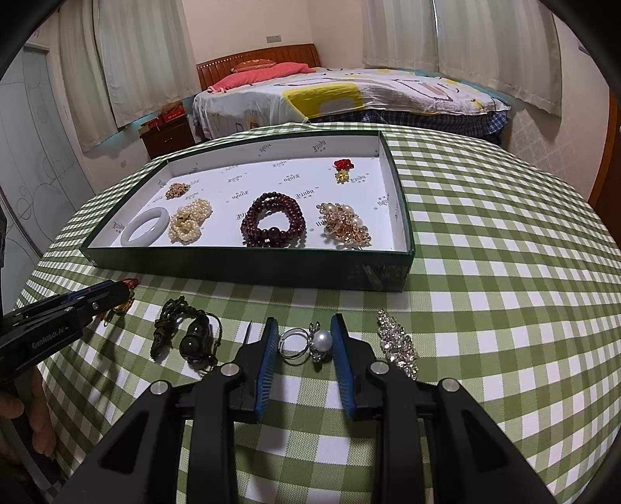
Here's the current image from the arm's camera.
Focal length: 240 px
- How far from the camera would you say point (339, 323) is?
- About 11.1 cm
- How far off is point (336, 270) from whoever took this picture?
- About 13.2 cm
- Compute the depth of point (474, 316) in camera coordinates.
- About 11.7 cm
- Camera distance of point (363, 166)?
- About 25.4 cm
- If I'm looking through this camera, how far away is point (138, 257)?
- About 16.4 cm
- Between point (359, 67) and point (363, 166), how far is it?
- About 233.4 cm
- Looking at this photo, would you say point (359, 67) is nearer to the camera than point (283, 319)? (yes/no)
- No
